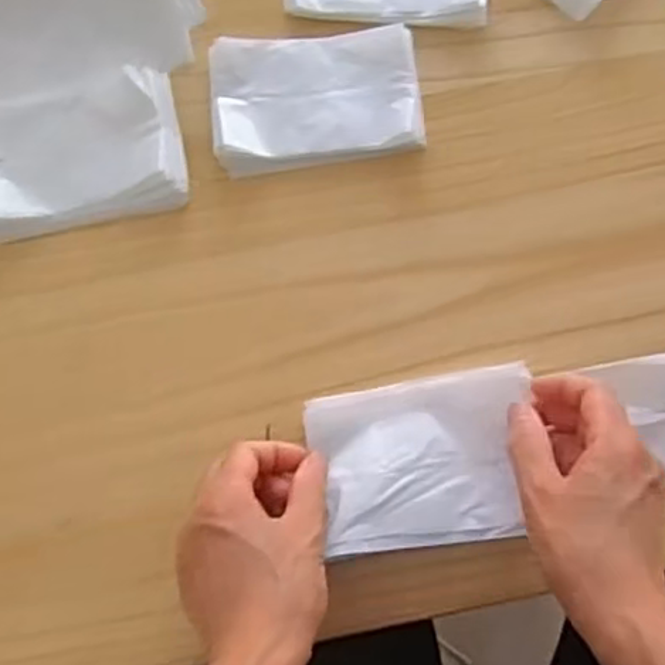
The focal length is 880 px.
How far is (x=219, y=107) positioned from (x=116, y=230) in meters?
0.097

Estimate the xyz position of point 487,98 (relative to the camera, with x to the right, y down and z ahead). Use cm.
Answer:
(9.8, -14.9, 53.7)

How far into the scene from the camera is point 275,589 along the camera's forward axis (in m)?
0.420

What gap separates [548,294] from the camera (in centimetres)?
52.2

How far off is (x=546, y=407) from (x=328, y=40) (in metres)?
0.265

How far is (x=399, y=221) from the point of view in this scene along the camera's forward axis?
1.751 ft

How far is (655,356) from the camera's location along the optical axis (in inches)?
20.26

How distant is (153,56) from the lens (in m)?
0.546

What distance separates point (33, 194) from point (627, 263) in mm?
359

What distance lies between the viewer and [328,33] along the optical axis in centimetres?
55.1

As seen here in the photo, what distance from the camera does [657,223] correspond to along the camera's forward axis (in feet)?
1.682

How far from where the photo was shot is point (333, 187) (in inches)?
21.21

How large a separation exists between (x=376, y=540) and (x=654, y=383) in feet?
0.606

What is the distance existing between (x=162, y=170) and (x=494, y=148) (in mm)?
202

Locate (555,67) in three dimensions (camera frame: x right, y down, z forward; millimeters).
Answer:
(142, -169, 535)

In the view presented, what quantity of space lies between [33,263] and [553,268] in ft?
1.022

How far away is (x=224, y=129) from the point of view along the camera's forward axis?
53.9cm

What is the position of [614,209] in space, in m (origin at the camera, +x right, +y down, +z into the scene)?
(0.171, -0.075, 0.517)
